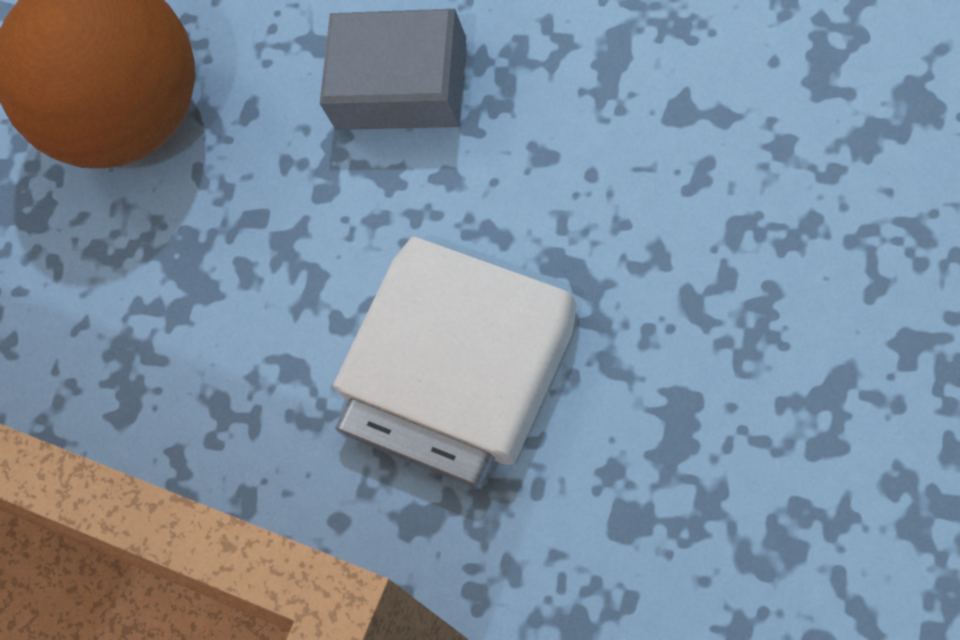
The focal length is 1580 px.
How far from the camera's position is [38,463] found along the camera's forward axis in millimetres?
256

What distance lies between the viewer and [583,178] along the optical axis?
0.338 metres

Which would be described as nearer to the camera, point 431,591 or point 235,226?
point 431,591

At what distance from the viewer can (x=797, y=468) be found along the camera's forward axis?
0.308 m

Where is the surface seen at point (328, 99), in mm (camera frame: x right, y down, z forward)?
(-32, -47, 339)

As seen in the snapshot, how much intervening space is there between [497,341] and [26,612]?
4.41 inches

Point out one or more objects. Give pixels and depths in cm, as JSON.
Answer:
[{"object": "ball", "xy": [95, 78], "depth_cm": 32.4}, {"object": "plug", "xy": [453, 362], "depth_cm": 31.8}]

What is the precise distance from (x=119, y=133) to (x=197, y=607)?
10.0 centimetres

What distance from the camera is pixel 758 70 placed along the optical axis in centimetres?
33.8

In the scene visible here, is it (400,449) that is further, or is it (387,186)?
(387,186)

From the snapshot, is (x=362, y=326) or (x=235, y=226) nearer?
(x=362, y=326)

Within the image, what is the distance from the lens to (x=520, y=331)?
0.318m

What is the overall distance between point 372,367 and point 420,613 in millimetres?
73

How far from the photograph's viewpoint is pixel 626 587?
1.006ft

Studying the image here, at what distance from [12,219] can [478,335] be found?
0.117m

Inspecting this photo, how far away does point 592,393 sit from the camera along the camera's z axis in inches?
12.64

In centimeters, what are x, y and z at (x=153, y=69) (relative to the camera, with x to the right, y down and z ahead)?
(-6.8, -5.2, 33.0)

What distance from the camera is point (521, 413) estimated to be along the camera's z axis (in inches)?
12.29
